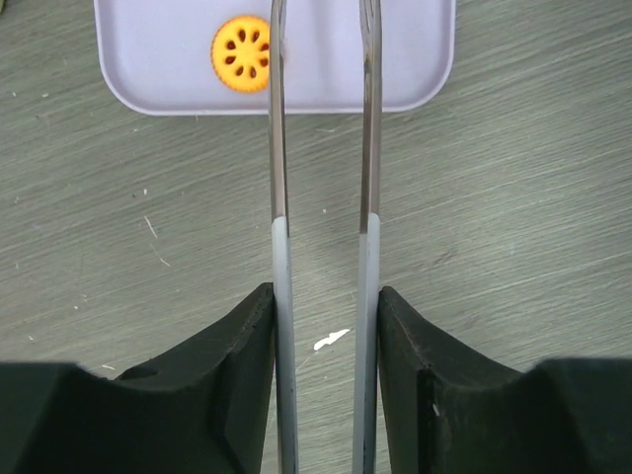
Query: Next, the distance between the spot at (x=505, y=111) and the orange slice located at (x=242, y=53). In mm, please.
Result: 172 mm
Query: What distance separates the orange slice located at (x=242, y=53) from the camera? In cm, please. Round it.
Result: 27 cm
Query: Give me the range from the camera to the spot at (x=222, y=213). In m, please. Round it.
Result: 0.30 m
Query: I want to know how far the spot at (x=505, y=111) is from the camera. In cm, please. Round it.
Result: 27 cm
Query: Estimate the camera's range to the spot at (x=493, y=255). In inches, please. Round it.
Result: 11 in
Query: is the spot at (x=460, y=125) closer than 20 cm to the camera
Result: no
